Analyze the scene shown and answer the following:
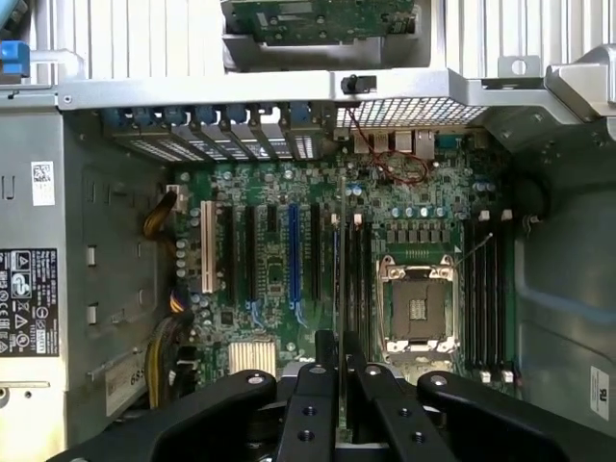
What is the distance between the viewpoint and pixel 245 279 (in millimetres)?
366

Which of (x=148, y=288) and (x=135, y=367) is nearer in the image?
(x=135, y=367)

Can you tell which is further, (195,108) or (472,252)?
(472,252)

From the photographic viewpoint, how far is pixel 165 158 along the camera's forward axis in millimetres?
338

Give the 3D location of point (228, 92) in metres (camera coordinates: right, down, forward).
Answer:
(-0.044, -0.080, 0.213)

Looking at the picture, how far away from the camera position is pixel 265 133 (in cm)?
27.0

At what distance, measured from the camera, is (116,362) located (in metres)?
0.276

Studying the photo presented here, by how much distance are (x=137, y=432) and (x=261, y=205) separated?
0.296 meters

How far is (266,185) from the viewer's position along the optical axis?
14.38 inches

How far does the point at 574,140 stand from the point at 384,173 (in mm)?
151

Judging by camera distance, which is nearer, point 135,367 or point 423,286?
point 135,367

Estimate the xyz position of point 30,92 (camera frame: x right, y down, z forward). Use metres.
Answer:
(-0.162, -0.083, 0.219)

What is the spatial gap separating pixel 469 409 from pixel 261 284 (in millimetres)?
286

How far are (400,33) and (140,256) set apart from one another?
301 mm

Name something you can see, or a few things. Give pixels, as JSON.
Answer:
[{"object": "ram", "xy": [344, 261]}]

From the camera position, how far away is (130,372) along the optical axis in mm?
296

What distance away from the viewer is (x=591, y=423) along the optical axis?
25.7 centimetres

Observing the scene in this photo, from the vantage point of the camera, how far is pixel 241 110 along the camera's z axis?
241 mm
